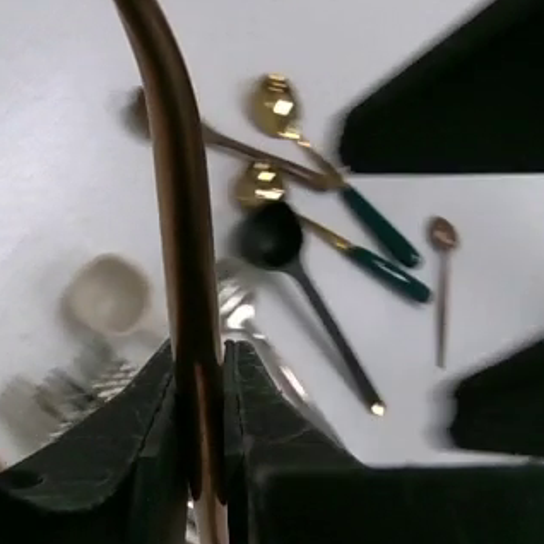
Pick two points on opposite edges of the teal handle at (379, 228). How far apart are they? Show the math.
Real size ≈ 8.3 cm
Edge pixels: (341, 190), (416, 265)
Size in pixels = √((416 − 341)² + (265 − 190)²) = 106 px
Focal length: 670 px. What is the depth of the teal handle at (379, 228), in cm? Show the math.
Depth = focal length × real size ÷ size in pixels = 670 × 8.3 ÷ 106 = 52.5 cm
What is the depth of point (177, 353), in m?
0.125
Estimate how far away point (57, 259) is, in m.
0.397
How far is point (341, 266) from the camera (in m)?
0.491
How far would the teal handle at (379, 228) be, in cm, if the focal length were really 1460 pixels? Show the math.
Depth = focal length × real size ÷ size in pixels = 1460 × 8.3 ÷ 106 = 114.3 cm
